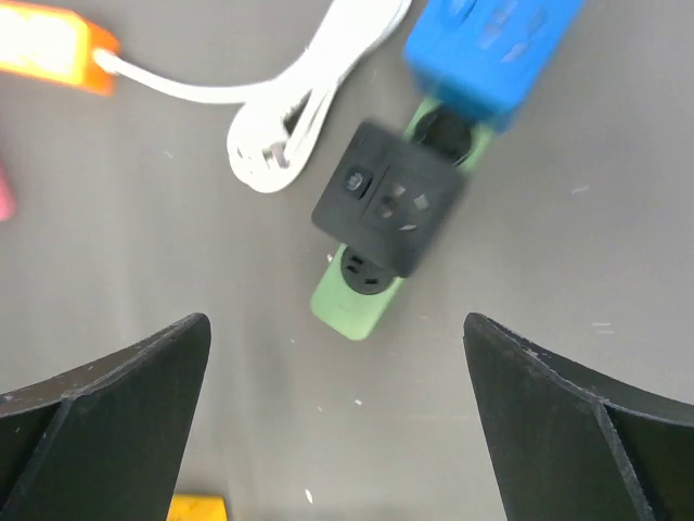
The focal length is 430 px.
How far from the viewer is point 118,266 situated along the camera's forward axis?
1.227 ft

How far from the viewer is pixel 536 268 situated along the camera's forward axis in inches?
10.78

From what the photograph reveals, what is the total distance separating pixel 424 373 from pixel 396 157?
0.531 feet

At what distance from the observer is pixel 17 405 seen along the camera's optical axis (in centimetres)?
7.2

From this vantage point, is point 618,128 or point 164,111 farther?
point 164,111

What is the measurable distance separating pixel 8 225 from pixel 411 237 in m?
0.42

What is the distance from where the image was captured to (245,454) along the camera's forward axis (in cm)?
34.7

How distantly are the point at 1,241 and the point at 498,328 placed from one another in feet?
1.59

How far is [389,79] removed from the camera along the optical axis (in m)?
0.29

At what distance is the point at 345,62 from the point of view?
0.915 feet

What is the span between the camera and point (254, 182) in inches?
12.36

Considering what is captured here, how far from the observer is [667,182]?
25.0cm

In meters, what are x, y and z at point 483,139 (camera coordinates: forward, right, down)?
(0.257, 0.083, -0.076)

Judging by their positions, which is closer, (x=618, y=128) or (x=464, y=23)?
(x=464, y=23)

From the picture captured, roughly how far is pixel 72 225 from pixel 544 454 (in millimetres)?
426

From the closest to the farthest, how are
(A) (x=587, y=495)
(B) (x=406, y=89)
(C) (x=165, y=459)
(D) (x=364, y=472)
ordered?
(A) (x=587, y=495) < (C) (x=165, y=459) < (B) (x=406, y=89) < (D) (x=364, y=472)

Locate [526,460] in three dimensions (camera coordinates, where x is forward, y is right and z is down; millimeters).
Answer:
(100, 42, 46)
